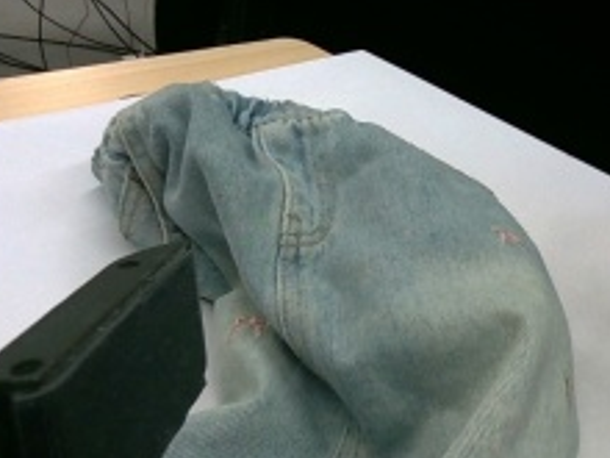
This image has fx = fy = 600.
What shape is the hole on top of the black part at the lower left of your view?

Round

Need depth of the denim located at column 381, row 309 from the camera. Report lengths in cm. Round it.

21

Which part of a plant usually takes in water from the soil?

The roots

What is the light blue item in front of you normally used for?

Wearing as clothing

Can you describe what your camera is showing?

A faded light blue denim garment with small pink stitched marks lies bunched up on a white surface, with a black gripper part at the lower left and a strip of light wood behind.

